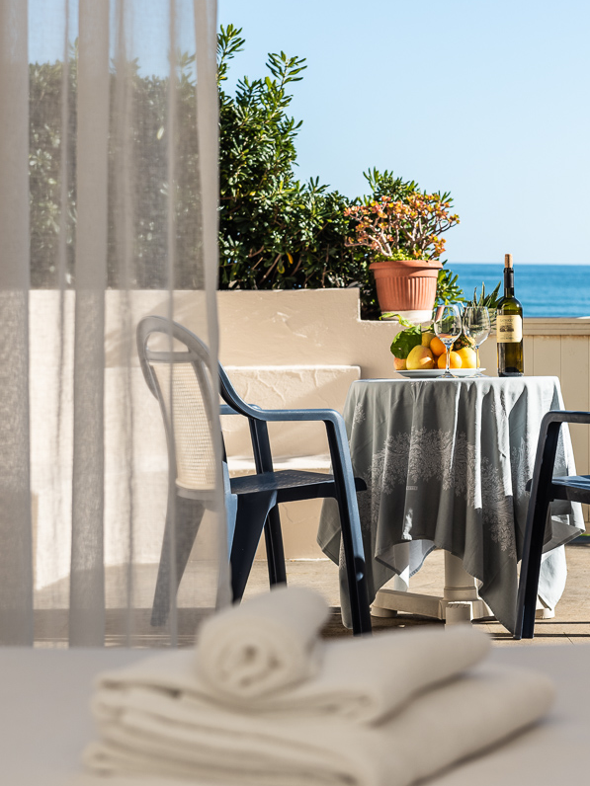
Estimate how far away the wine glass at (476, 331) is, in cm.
330.9
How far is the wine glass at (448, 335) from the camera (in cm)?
324.0
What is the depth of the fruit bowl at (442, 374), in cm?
312.5
